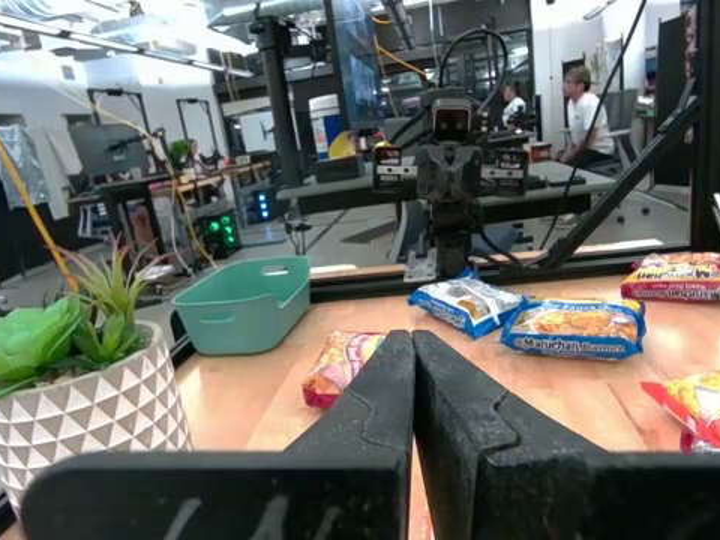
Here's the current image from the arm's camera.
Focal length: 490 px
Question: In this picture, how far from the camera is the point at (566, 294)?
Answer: approx. 66.2 cm

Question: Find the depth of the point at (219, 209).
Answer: approx. 506.3 cm

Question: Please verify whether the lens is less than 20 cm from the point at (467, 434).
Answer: yes

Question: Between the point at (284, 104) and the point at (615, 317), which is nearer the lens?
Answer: the point at (615, 317)

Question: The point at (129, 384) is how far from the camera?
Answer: approx. 34.0 cm

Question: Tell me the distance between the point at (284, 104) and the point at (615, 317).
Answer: approx. 92.2 cm

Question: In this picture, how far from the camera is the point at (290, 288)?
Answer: approx. 78.1 cm

